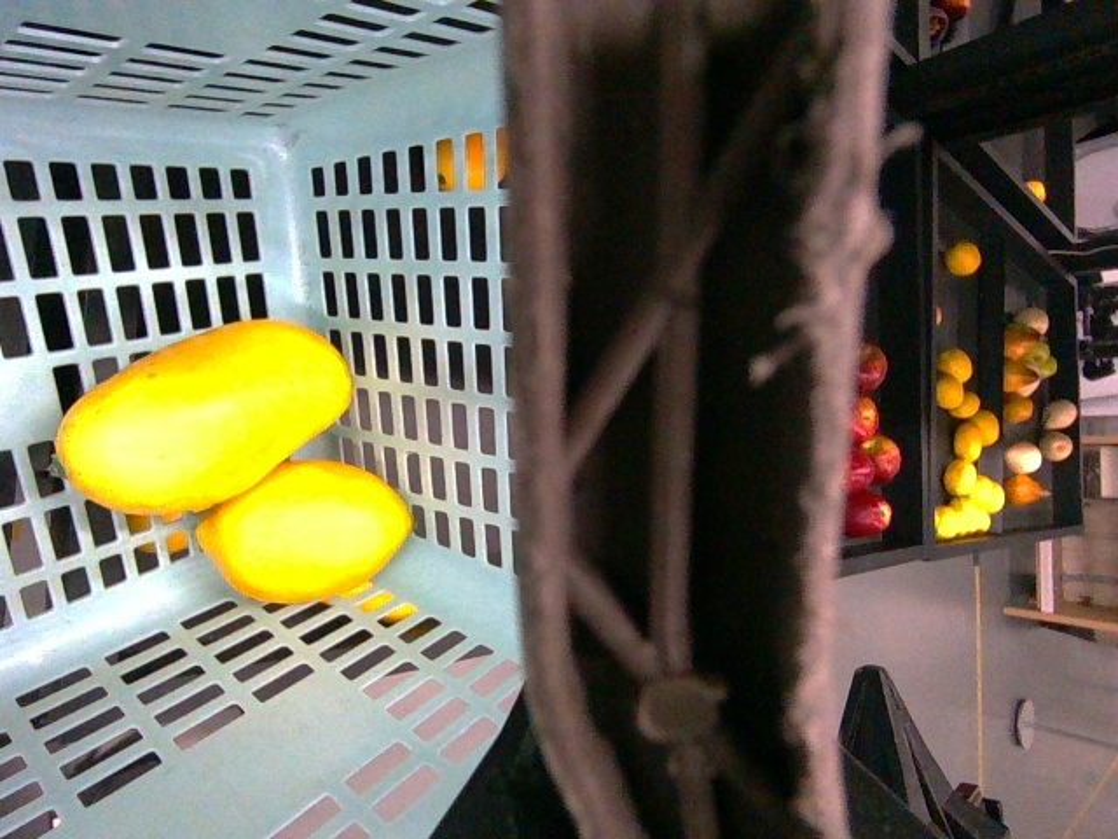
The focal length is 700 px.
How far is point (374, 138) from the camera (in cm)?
27.7
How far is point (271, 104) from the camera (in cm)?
26.9
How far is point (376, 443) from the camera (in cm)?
32.6
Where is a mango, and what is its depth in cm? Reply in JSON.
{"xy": [193, 423], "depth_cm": 24.9}
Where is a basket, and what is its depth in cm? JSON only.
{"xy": [219, 161], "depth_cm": 29.3}
